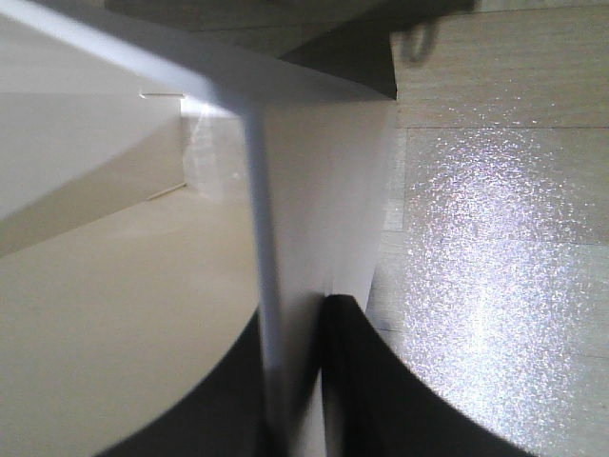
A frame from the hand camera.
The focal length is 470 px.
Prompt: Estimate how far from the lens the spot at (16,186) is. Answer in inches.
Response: 14.9

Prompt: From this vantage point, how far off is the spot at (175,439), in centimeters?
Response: 6.1

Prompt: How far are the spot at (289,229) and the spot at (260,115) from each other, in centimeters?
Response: 2.4

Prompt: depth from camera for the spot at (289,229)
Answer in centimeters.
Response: 8.5

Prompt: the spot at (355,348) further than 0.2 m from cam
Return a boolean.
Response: false

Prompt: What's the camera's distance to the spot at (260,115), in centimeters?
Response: 6.8

